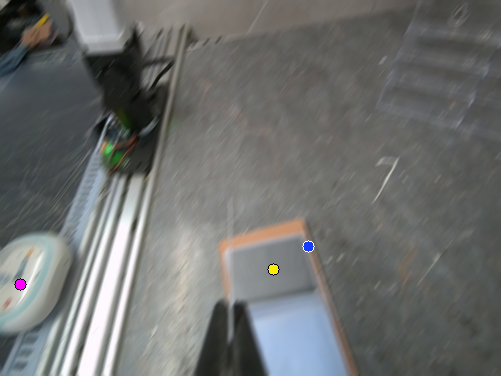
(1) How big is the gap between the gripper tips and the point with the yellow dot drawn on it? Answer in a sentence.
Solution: I'd put it at 18.8 centimetres.
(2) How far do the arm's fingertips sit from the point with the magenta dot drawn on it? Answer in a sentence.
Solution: That's about 31.1 centimetres.
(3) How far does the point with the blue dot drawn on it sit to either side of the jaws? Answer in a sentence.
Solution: That's 8.8 centimetres to the right.
